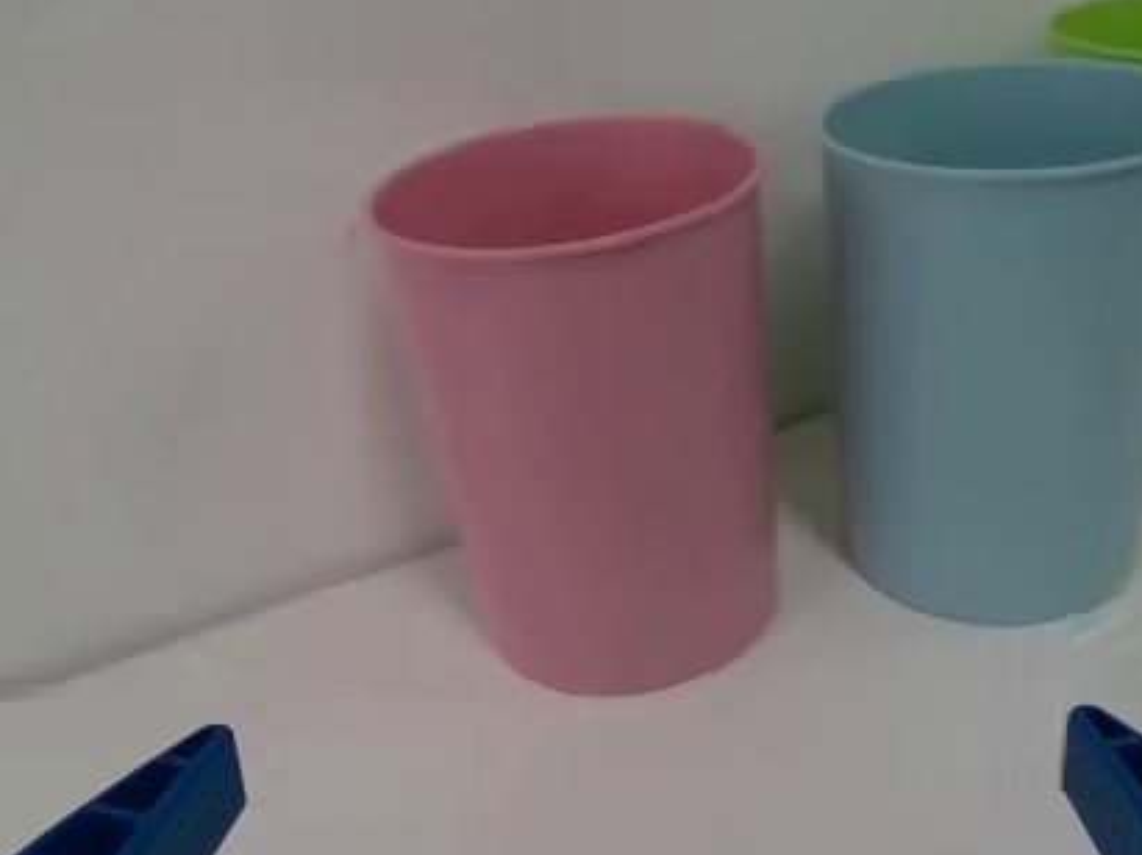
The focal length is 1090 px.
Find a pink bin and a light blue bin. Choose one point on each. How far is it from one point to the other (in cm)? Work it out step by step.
Pink bin: pixel (590, 353), depth ≈ 40.9 cm
Light blue bin: pixel (1007, 298), depth ≈ 42.3 cm
Offset in the image plane ≈ 16.2 cm
Depth offset = 42.3 − 40.9 = 1.4 cm
Distance = √(offset in the image plane² + depth offset²) = √(16.2² + 1.4²) = 16.3 cm
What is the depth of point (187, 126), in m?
0.471
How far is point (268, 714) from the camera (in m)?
0.529
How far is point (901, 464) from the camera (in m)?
0.488
